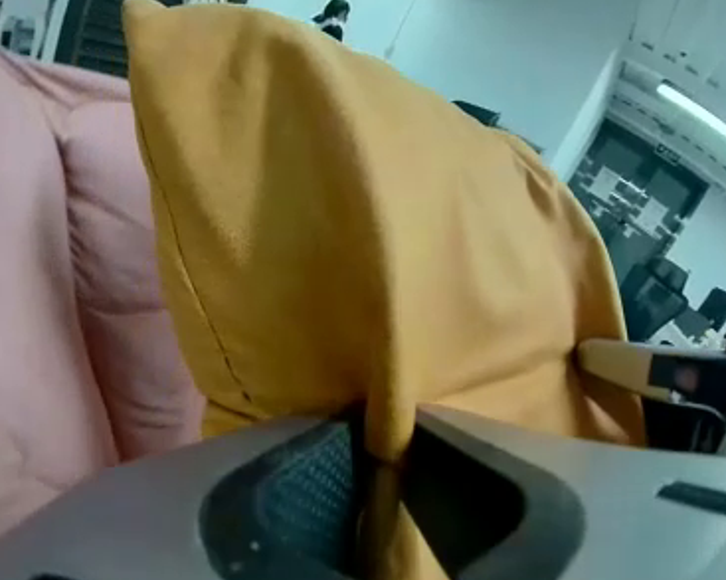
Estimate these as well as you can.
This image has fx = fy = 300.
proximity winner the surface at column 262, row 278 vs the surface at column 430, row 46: the surface at column 262, row 278
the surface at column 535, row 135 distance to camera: 1.88 m
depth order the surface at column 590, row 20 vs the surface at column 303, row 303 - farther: the surface at column 590, row 20
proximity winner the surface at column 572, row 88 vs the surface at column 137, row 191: the surface at column 137, row 191
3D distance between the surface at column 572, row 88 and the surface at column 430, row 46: 1.32 m
